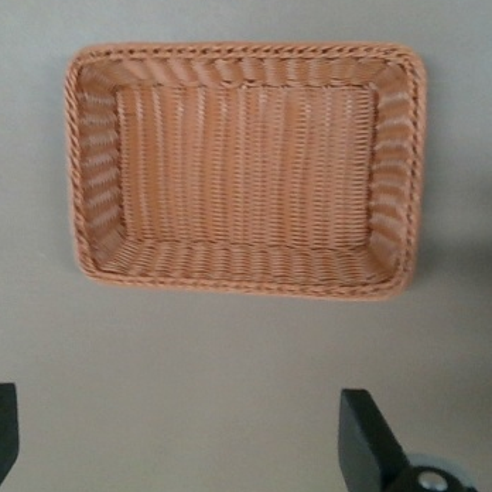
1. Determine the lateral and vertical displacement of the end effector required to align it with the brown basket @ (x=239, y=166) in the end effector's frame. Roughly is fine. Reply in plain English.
Move 4 cm to the right and 7 cm up.
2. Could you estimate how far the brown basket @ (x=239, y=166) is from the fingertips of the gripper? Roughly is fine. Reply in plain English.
44 cm.
